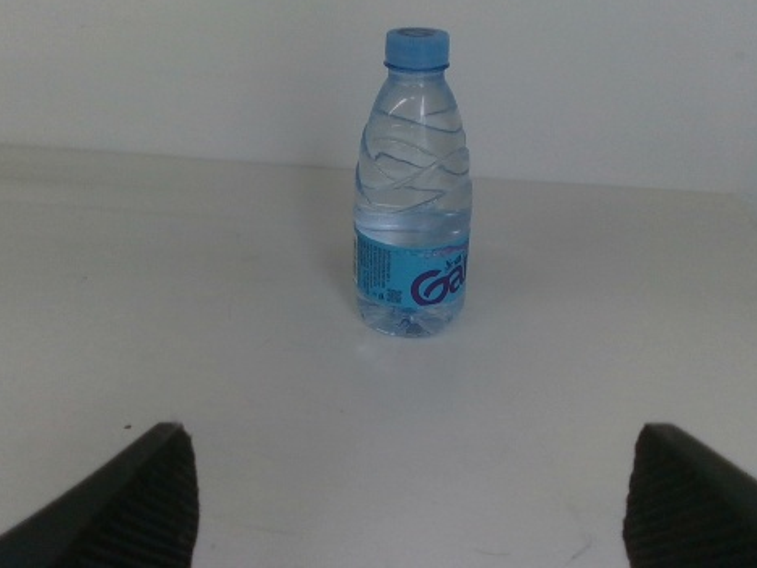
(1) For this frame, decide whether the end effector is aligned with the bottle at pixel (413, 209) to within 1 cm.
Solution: Nope.
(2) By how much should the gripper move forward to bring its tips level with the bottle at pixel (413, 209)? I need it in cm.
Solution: Approx. 27.0 cm.
